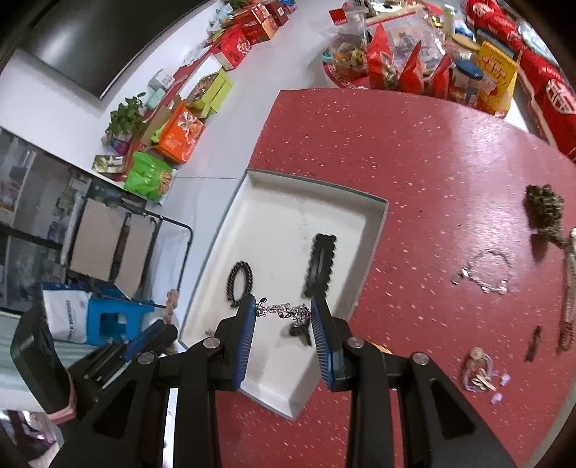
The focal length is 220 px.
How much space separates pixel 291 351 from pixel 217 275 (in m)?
0.16

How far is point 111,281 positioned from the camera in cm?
96.8

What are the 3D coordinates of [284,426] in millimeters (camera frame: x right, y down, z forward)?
(4, 260, 241)

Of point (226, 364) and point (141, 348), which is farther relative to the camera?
point (141, 348)

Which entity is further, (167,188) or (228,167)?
(167,188)

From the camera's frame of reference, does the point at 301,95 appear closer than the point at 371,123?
No

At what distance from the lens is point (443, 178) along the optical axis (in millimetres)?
240

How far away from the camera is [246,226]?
0.33 m

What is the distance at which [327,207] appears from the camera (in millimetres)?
291

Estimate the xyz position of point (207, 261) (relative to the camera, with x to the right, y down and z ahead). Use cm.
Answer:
(-11.0, 2.3, 31.3)

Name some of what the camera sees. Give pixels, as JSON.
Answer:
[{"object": "silver clip", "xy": [283, 310]}]

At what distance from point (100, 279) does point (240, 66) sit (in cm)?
197.8

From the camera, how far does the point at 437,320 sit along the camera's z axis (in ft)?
0.68

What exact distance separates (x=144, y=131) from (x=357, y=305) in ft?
5.19

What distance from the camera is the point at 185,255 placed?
1.12 metres

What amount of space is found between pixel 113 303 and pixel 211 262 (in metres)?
1.00

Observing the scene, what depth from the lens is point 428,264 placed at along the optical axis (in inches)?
9.01

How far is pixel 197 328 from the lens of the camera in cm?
32.4
